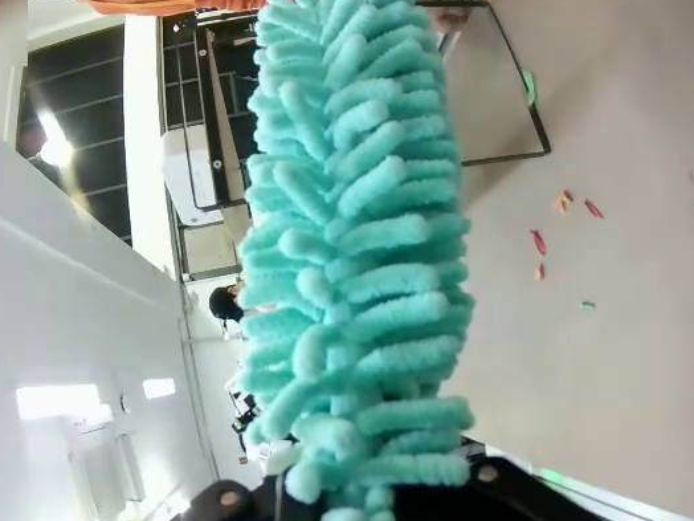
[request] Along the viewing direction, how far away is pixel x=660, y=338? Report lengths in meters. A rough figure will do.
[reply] 0.34 m.
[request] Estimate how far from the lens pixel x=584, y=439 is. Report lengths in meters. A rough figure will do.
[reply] 0.47 m.
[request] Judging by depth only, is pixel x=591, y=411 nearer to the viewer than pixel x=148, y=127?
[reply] Yes.
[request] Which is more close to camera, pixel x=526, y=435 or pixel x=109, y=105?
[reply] Pixel x=526, y=435.
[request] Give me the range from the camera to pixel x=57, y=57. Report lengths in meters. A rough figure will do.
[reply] 4.66 m.
